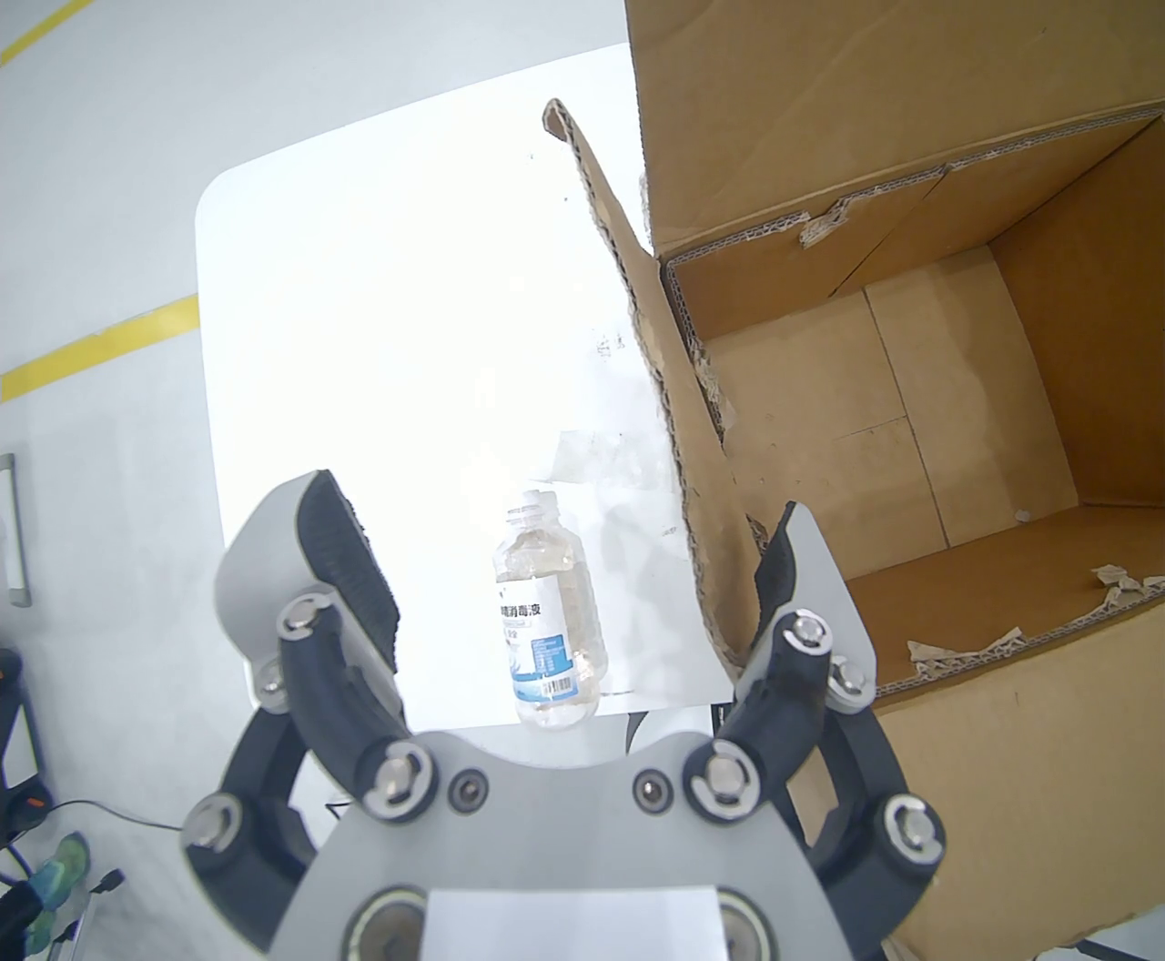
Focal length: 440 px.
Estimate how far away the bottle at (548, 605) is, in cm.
33.1
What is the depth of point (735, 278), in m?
0.255
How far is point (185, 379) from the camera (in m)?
1.136
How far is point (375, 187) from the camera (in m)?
0.403
